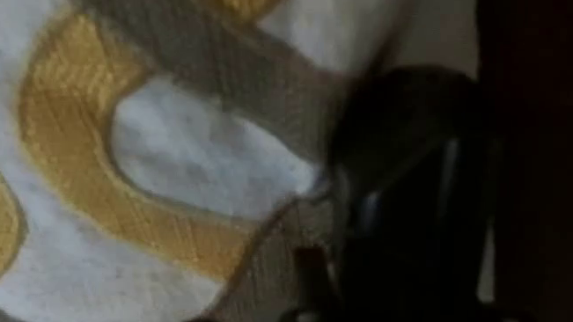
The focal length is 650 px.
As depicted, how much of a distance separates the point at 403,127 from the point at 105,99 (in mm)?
60

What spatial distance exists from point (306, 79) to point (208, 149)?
0.086 feet

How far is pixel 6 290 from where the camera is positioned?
0.17 metres

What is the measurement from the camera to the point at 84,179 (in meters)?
0.14

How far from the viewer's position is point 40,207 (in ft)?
0.50

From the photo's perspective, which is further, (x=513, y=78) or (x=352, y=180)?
(x=513, y=78)

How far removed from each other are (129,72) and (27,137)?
3.1 cm

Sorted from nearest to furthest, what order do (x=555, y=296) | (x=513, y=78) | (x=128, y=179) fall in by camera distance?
(x=128, y=179)
(x=513, y=78)
(x=555, y=296)

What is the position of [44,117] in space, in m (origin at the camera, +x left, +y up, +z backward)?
(0.051, 0.009, -0.136)

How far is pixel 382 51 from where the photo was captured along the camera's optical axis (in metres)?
0.14

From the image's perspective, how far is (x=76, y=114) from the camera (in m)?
0.13

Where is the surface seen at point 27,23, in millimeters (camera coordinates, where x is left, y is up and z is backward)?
(50, 26, -124)

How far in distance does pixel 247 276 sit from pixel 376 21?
7.3 centimetres

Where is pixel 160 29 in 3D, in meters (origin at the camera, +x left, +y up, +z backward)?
(0.024, 0.024, -0.122)

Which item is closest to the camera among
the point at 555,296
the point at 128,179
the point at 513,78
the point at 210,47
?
the point at 210,47

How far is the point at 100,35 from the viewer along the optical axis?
123 millimetres

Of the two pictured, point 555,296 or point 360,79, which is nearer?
point 360,79

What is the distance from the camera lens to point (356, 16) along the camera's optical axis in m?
0.13

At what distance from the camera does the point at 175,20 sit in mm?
121

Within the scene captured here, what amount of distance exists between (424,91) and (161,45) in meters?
0.05

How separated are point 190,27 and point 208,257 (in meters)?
0.07

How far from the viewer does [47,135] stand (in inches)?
5.45

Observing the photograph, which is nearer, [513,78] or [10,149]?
[10,149]
